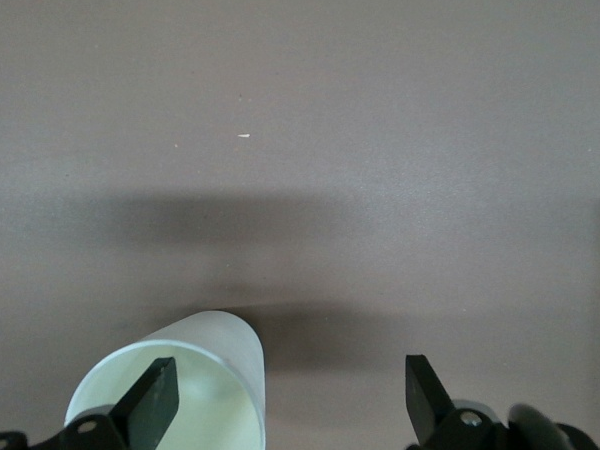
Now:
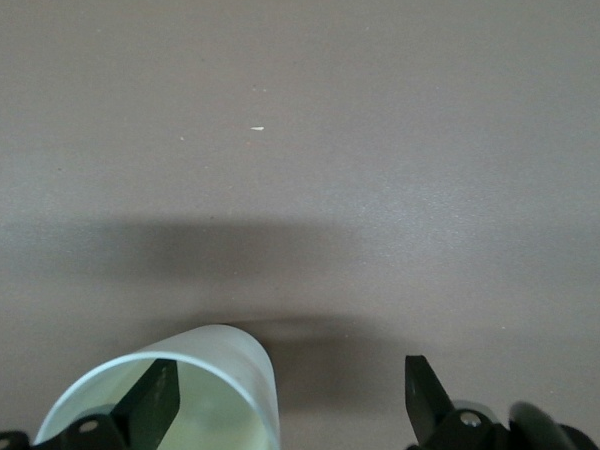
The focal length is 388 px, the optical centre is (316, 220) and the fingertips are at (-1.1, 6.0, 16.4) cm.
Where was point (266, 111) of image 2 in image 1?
[252, 119]
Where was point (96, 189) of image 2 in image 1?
[101, 192]
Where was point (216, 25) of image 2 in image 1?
[204, 39]
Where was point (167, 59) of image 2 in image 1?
[160, 72]
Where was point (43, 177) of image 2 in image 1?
[53, 183]
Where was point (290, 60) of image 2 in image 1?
[274, 71]
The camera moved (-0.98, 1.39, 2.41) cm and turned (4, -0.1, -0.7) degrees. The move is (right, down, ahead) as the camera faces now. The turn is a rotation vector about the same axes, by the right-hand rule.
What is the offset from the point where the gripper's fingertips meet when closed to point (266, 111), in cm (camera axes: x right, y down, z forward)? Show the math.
Match in image 1: (252, 119)
Lens distortion: small
Corrected for the turn = (252, 119) rotated by (-4, 0.1, 0.7) degrees = (255, 147)
Shift in y = 147 - 111 = 36 px
Pixels from centre = 147 - 220 = -73 px
Depth = (focal length * move down - pixels from centre * move ahead) / shift = (388 * 1.39 - (-73) * 2.41) / 36 = (539.32 - (-175.93)) / 36 = 715.25 / 36 = 19.9 cm
Right of the camera = (x - centre x) * depth / focal length = (266 - 316) * 19.9 / 388 = -2.6 cm
Down from the camera = (y - centre y) * depth / focal length = (111 - 220) * 19.9 / 388 = -5.6 cm
From the fingertips = (right, down, depth) - fingertips = (-2.6, -5.6, 19.9) - (-1.1, 6.0, 16.4) = (-1.5, -11.6, 3.5) cm
Would the fingertips close on that exact spot? no
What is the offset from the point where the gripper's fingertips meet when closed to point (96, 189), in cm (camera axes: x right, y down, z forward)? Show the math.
Match in image 1: (101, 192)
Lens distortion: small
Corrected for the turn = (101, 192) rotated by (-4, 0.1, 0.7) degrees = (103, 217)
Shift in y = 217 - 189 = 28 px
Pixels from centre = 217 - 220 = -3 px
Depth = (focal length * move down - pixels from centre * move ahead) / shift = (388 * 1.39 - (-3) * 2.41) / 28 = (539.32 - (-7.23)) / 28 = 546.55 / 28 = 19.5 cm
Right of the camera = (x - centre x) * depth / focal length = (96 - 316) * 19.5 / 388 = -11.1 cm
Down from the camera = (y - centre y) * depth / focal length = (189 - 220) * 19.5 / 388 = -1.6 cm
From the fingertips = (right, down, depth) - fingertips = (-11.1, -1.6, 19.5) - (-1.1, 6.0, 16.4) = (-10.0, -7.6, 3.1) cm
Would the fingertips close on that exact spot? no
